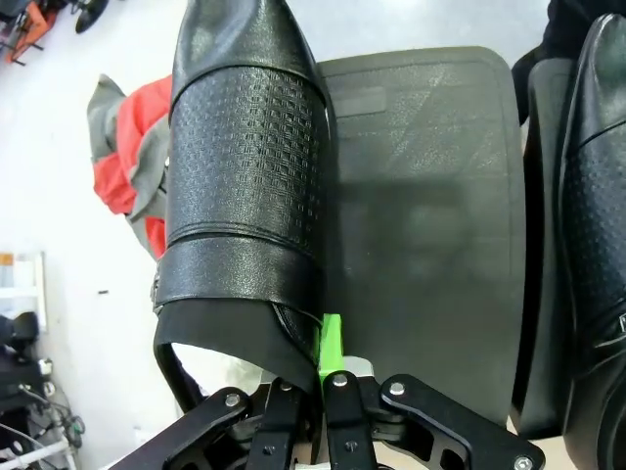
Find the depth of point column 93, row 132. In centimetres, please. 59.0 centimetres
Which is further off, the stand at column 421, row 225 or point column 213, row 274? the stand at column 421, row 225
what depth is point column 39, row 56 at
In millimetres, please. 2079 millimetres
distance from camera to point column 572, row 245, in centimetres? 15.3 centimetres
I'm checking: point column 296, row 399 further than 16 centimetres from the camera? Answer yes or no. no
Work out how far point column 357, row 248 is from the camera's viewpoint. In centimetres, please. 21.2 centimetres
